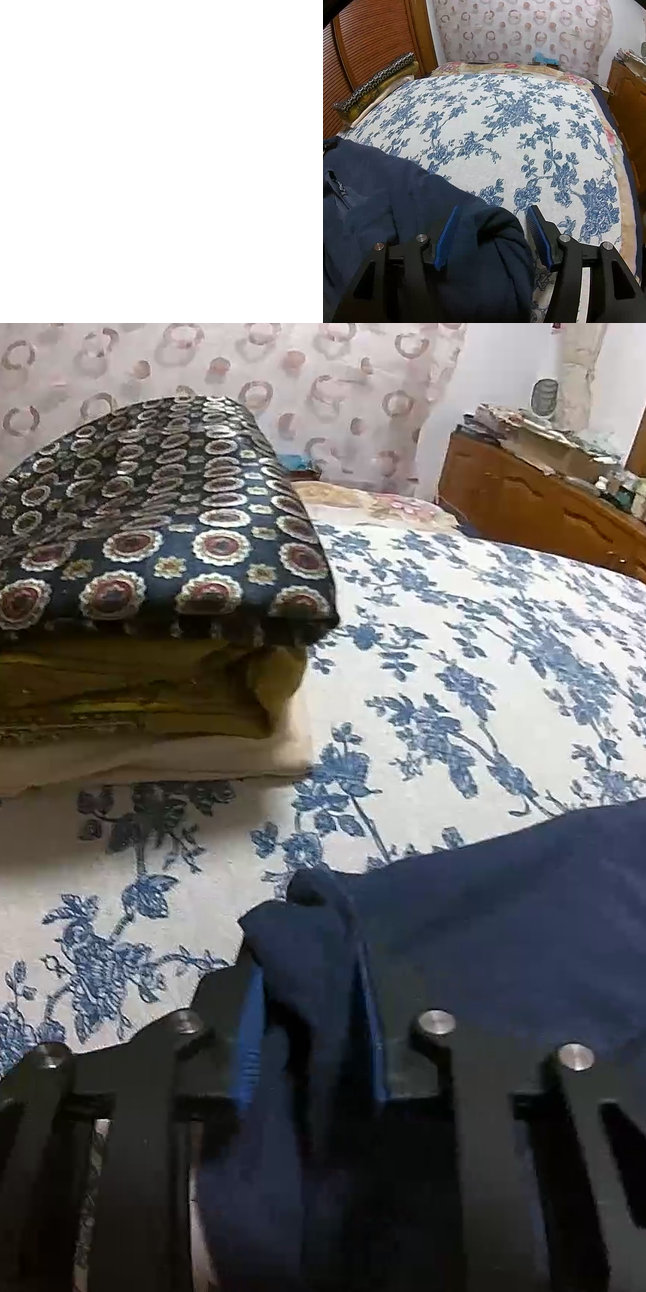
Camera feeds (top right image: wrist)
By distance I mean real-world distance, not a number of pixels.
The distance separating the spot at pixel [592, 63] and the spot at pixel [538, 88] is roughly seventy inches.
The distance separating the spot at pixel [435, 51] and the spot at pixel [498, 56] is roughly thirty-six inches.
The distance separating the spot at pixel [506, 85] and the spot at pixel [600, 81] is roughly seventy-six inches.
Comparing the spot at pixel [600, 81] and the spot at pixel [538, 88], the more distant object is the spot at pixel [600, 81].
Of the spot at pixel [506, 85] and the spot at pixel [498, 56], the more remote from the camera is the spot at pixel [498, 56].
Of the spot at pixel [470, 111] and the spot at pixel [592, 63], the lower depth value goes to the spot at pixel [470, 111].
Measured from the camera, the spot at pixel [435, 51] is sixty-eight inches away.
